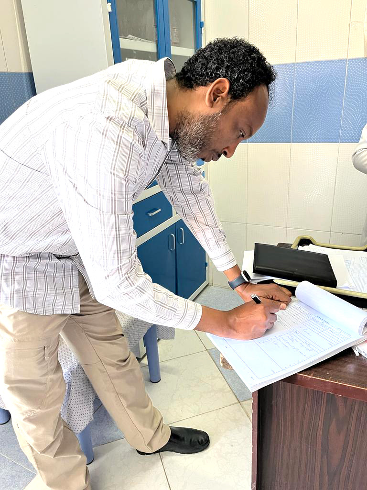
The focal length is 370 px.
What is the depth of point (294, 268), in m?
1.062
